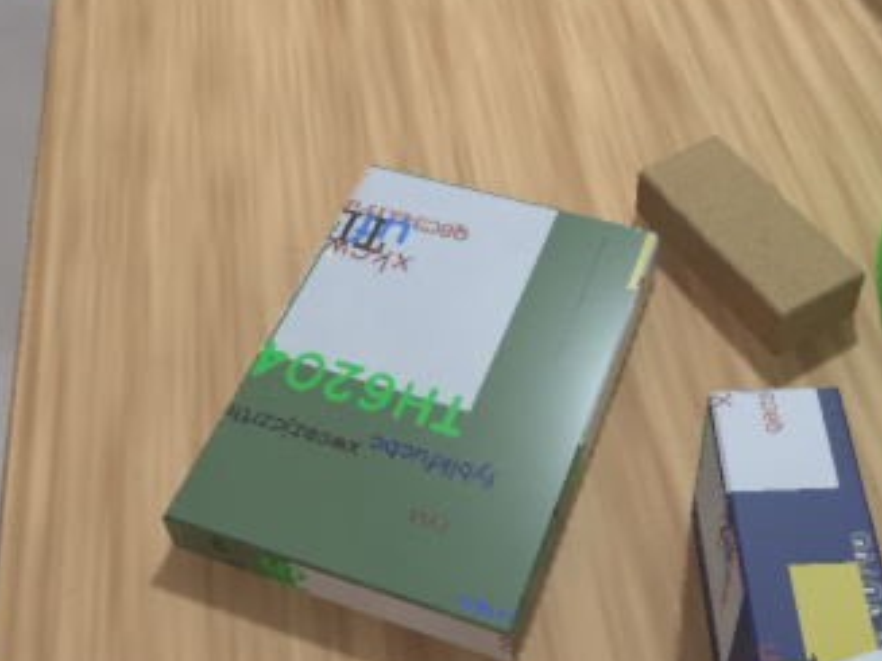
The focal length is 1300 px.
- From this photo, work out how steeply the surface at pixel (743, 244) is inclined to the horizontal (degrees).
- 0 deg
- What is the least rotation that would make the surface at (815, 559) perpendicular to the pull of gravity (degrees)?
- 0 deg
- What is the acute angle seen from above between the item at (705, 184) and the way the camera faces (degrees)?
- 25 deg
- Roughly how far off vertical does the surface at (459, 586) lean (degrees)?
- 90 deg
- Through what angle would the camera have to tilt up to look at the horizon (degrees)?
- 53 deg
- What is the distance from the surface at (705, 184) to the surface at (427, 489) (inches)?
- 4 inches
